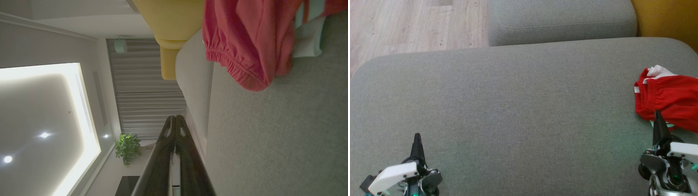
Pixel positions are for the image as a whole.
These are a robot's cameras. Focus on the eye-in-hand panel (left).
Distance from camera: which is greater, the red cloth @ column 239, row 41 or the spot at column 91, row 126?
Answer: the spot at column 91, row 126
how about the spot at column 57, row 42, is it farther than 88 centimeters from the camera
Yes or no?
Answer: yes
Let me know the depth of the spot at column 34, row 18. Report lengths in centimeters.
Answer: approx. 153.1 centimeters
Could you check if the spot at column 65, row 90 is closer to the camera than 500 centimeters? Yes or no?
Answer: yes
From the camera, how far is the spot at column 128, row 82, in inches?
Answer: approx. 145.8 inches
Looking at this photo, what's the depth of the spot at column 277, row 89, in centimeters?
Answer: approx. 14.7 centimeters
